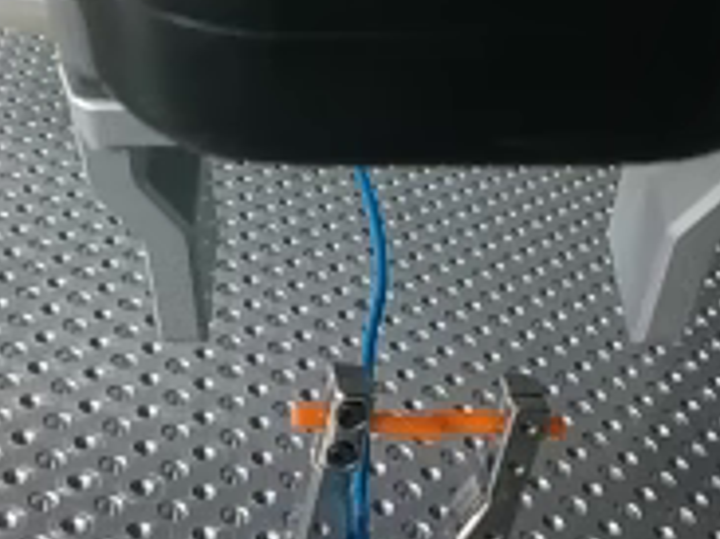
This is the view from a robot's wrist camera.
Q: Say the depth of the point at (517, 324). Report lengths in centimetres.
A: Depth: 52.3 centimetres.
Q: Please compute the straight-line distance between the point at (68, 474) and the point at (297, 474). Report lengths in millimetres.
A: I get 76 millimetres.
